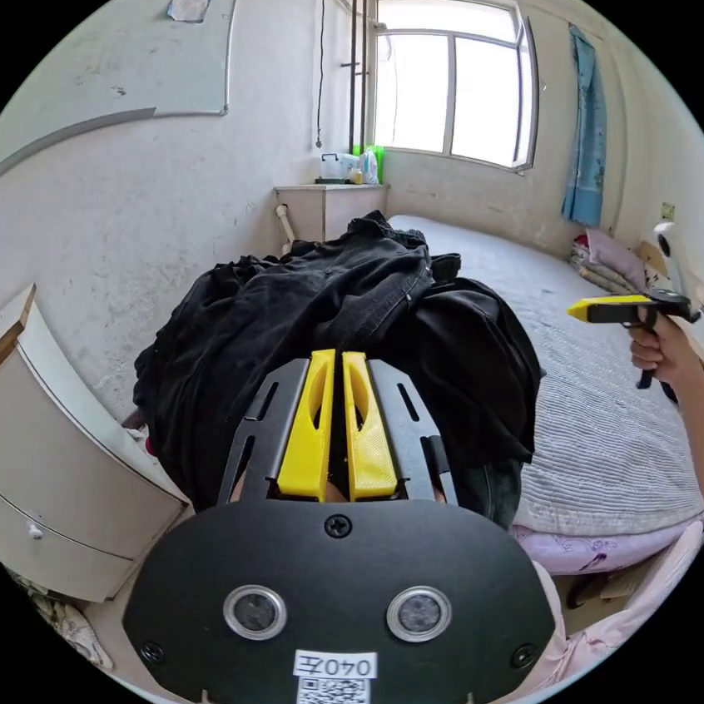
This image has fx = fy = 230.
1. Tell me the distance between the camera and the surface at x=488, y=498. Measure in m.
0.222 m
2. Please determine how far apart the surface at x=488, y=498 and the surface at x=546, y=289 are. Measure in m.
1.405 m
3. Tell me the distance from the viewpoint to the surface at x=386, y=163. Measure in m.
2.069 m
